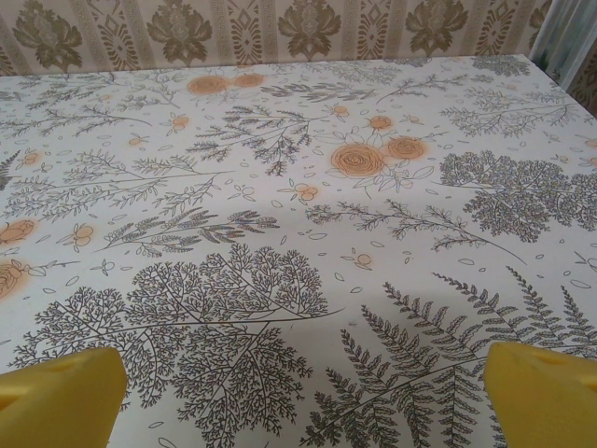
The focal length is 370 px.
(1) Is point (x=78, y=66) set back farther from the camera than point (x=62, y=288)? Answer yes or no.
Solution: yes
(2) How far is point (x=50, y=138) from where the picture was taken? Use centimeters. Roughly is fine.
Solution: about 30 centimetres
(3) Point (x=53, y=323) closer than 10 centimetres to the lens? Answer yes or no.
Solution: no
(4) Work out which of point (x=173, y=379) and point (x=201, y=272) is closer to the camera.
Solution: point (x=173, y=379)
